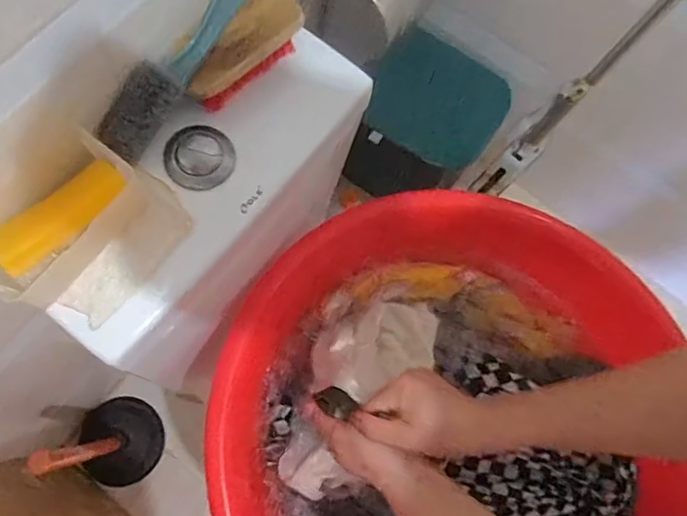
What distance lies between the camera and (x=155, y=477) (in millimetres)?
1005

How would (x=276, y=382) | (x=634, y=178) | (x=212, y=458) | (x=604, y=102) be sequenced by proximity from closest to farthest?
(x=212, y=458) < (x=276, y=382) < (x=604, y=102) < (x=634, y=178)

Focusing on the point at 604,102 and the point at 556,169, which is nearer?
the point at 604,102

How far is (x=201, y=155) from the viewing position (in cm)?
41.8

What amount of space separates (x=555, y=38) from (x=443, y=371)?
49.8cm

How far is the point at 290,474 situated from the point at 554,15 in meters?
0.69

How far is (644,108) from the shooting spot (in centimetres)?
100.6

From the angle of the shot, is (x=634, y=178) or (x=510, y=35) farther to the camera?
(x=634, y=178)

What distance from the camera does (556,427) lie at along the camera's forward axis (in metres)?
0.45

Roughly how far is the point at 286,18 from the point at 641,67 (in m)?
0.73

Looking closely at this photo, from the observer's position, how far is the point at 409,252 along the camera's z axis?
26.06 inches

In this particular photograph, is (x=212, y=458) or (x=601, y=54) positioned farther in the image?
(x=601, y=54)

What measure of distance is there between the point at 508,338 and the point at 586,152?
624 millimetres

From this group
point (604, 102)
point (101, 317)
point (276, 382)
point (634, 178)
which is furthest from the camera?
point (634, 178)

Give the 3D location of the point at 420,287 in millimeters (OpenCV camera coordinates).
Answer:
(92, 36, 671)

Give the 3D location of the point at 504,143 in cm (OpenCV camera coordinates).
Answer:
(29.9, -21.9, 102.7)

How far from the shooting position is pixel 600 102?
1.02 metres

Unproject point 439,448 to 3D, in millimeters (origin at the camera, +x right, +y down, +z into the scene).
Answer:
(79, 162, 466)

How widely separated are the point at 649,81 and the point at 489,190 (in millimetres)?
310

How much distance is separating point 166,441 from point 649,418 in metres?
0.88

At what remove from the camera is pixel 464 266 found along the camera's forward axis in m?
0.68

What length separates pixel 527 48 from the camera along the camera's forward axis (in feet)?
2.59

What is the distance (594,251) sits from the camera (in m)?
0.65
